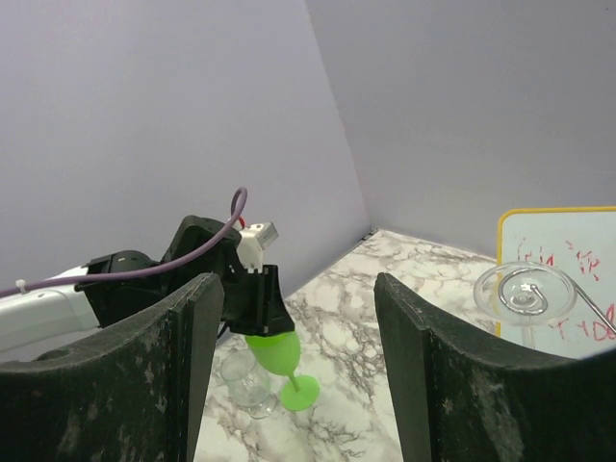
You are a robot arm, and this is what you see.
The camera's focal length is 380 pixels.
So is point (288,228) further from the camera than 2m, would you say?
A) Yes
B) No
B

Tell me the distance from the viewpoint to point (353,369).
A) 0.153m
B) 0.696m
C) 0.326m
B

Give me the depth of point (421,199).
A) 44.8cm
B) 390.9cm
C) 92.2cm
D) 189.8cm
C

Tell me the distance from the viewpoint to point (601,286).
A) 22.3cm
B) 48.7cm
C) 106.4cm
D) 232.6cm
B

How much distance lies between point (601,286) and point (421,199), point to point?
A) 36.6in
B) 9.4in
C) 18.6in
C

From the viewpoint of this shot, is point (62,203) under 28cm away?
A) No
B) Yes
A

